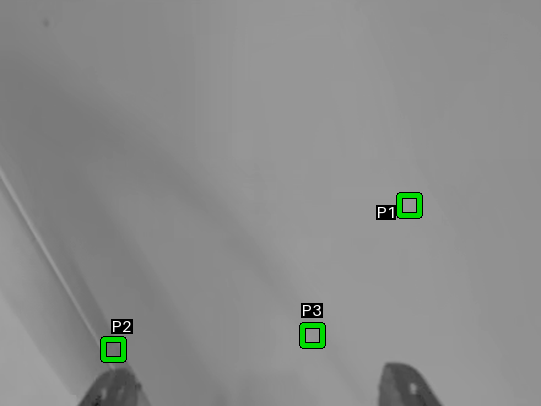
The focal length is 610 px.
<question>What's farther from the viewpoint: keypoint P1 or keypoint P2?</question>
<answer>That would be keypoint P2.</answer>
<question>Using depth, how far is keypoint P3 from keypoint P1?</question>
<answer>It's about 9.1 centimetres.</answer>
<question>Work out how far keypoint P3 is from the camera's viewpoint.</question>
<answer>Somewhere near 30.6 centimetres.</answer>
